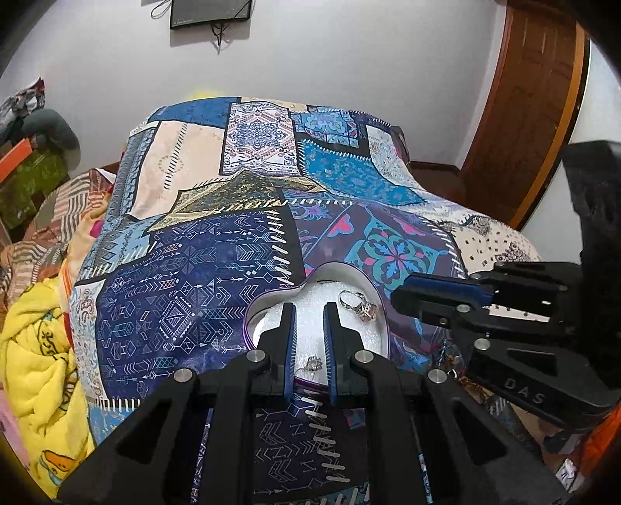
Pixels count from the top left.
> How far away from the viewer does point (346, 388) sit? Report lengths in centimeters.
Maybe 7 cm.
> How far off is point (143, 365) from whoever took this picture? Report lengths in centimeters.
Point (143, 365) sits about 13 cm away.
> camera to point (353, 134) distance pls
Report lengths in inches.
Maybe 24 in.
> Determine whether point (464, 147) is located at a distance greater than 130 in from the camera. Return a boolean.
false
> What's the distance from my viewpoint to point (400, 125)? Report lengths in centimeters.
About 147 cm from the camera.
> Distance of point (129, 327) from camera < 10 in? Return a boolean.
true
